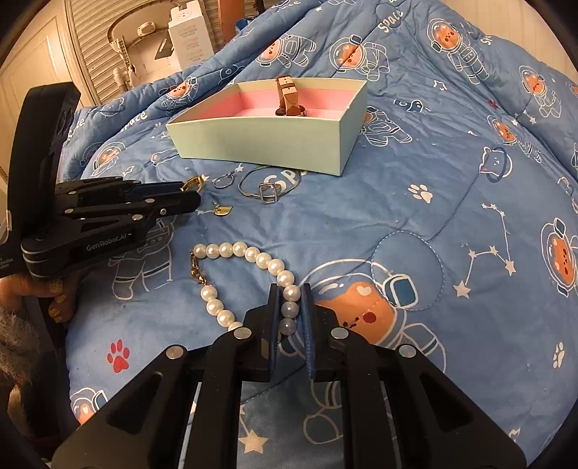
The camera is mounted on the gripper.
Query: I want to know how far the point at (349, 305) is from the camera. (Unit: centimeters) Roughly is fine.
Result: About 11 centimeters from the camera.
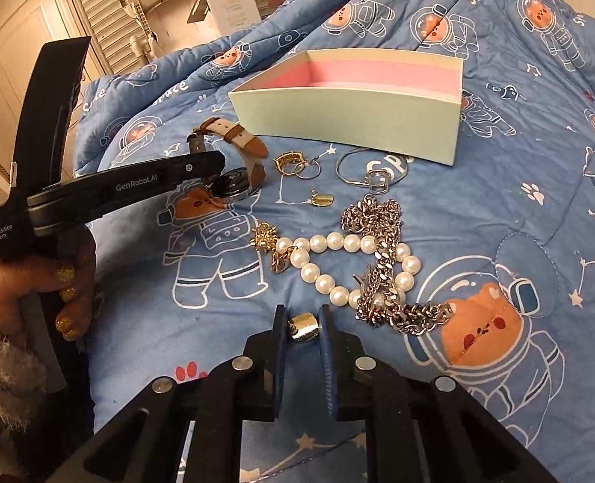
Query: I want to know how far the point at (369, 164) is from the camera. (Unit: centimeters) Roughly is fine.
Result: About 18 centimeters from the camera.
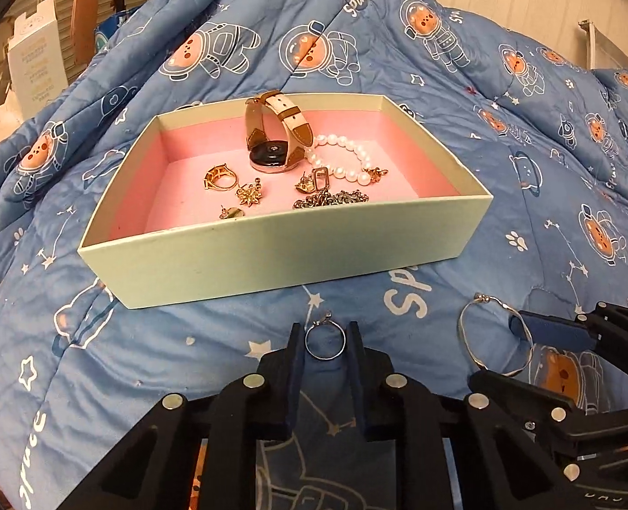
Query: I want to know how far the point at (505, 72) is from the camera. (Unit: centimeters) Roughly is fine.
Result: About 28 centimeters from the camera.
